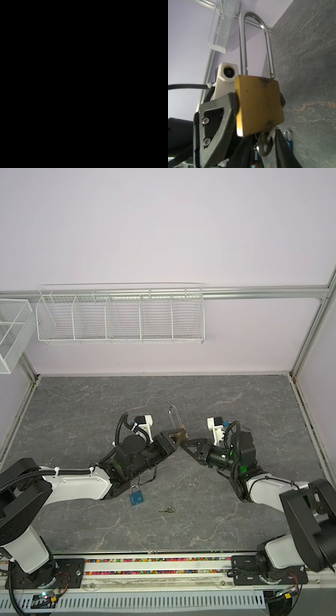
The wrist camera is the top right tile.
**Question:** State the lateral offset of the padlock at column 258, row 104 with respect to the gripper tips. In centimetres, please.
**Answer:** left: 0.3

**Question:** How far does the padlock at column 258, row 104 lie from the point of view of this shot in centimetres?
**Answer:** 8.6

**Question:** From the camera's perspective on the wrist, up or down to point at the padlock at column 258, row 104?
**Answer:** up

